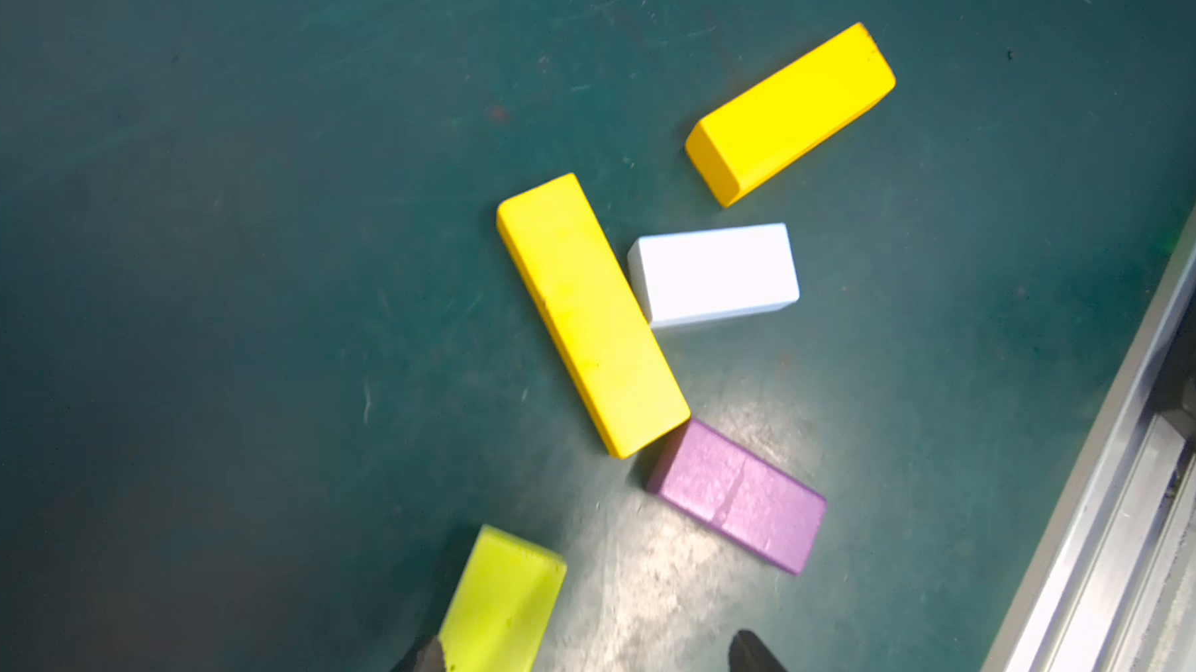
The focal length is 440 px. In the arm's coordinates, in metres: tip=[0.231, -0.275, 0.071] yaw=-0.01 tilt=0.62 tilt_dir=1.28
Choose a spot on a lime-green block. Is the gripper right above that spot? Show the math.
Lime-green block: at (502, 637)
Where the gripper would land: (561, 574)
Offset right in the image: about -0.017 m
Offset up in the image: about -0.015 m
Image right, in the arm's axes = (cos(yaw), sin(yaw)) = (cos(-0.01), sin(-0.01)) = (1.000, -0.010)
Image up, in the arm's axes = (-sin(yaw), cos(yaw)) = (0.010, 1.000)
Move = offset right * image right + offset up * image up = -0.017 * (1.000, -0.010) + (-0.015) * (0.010, 1.000) = (-0.017, -0.015) m
Goal = tip + move = (0.231, -0.275) + (-0.017, -0.015) = (0.214, -0.290) m
Length of the move = sqrt((-0.017)^2 + (-0.015)^2) = 0.023 m
Lined up (within 0.02 m)? 0.023 >= 0.02, so no
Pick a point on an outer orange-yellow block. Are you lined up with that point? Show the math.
Outer orange-yellow block: at (792, 110)
Where the gripper would land: (561, 574)
Offset right in the image: about 0.088 m
Offset up in the image: about 0.154 m
Image right, in the arm's axes = (cos(yaw), sin(yaw)) = (cos(-0.01), sin(-0.01)) = (1.000, -0.010)
Image up, in the arm's axes = (-sin(yaw), cos(yaw)) = (0.010, 1.000)
Move = offset right * image right + offset up * image up = 0.088 * (1.000, -0.010) + 0.154 * (0.010, 1.000) = (0.090, 0.153) m
Goal = tip + move = (0.231, -0.275) + (0.090, 0.153) = (0.321, -0.122) m
Length of the move = sqrt(0.090^2 + 0.153^2) = 0.178 m
Lined up (within 0.02 m)? 0.178 >= 0.02, so no
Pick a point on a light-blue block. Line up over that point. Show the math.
Light-blue block: at (712, 273)
Where the gripper would land: (561, 574)
Offset right in the image: about 0.055 m
Offset up in the image: about 0.094 m
Image right, in the arm's axes = (cos(yaw), sin(yaw)) = (cos(-0.01), sin(-0.01)) = (1.000, -0.010)
Image up, in the arm's axes = (-sin(yaw), cos(yaw)) = (0.010, 1.000)
Move = offset right * image right + offset up * image up = 0.055 * (1.000, -0.010) + 0.094 * (0.010, 1.000) = (0.056, 0.093) m
Goal = tip + move = (0.231, -0.275) + (0.056, 0.093) = (0.287, -0.182) m
Length of the move = sqrt(0.056^2 + 0.093^2) = 0.109 m
Lined up to begin with (within 0.02 m)? 0.109 >= 0.02, so no
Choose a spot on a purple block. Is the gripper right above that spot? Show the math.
Purple block: at (740, 496)
Where the gripper would land: (561, 574)
Offset right in the image: about 0.062 m
Offset up in the image: about 0.020 m
Image right, in the arm's axes = (cos(yaw), sin(yaw)) = (cos(-0.01), sin(-0.01)) = (1.000, -0.010)
Image up, in the arm's axes = (-sin(yaw), cos(yaw)) = (0.010, 1.000)
Move = offset right * image right + offset up * image up = 0.062 * (1.000, -0.010) + 0.020 * (0.010, 1.000) = (0.062, 0.019) m
Goal = tip + move = (0.231, -0.275) + (0.062, 0.019) = (0.293, -0.256) m
Length of the move = sqrt(0.062^2 + 0.019^2) = 0.065 m
Lined up (within 0.02 m)? 0.065 >= 0.02, so no
